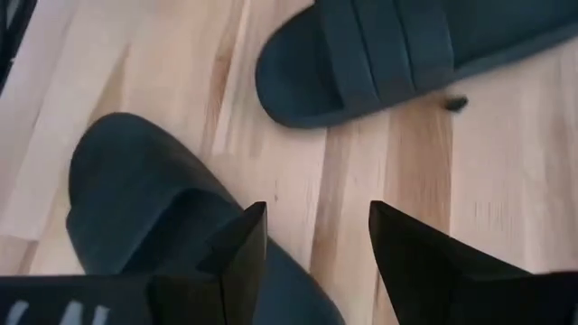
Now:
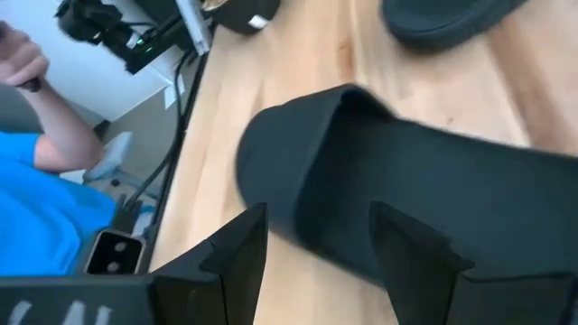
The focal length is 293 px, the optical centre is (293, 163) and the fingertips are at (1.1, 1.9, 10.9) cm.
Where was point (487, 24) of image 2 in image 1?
[330, 125]
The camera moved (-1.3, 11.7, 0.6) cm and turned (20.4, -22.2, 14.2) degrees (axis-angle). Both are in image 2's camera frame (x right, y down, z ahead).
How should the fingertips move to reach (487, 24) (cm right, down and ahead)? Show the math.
Match in image 1: (330, 125)
Lens distortion: small
With the camera's turn undone = (330, 125) rotated by (-20.4, 22.2, -14.2) degrees = (461, 208)
Disparity in y = 208 - 24 = 184 px
Pixels from centre = 208 - 163 = 45 px
Depth = (focal length × move down - pixels from centre × move ahead) / disparity = (293 × 11.7 - 45 × 0.6) / 184 = (3428.1 - 27) / 184 = 3401.1 / 184 = 18.5 cm
Right of the camera ≈ 12.4 cm
Down from the camera ≈ -8.9 cm
From the fingertips = (right, down, depth) - fingertips = (12.4, -8.9, 18.5) - (1.1, 1.9, 10.9) = (11.3, -10.8, 7.6) cm
Between the fingers? no
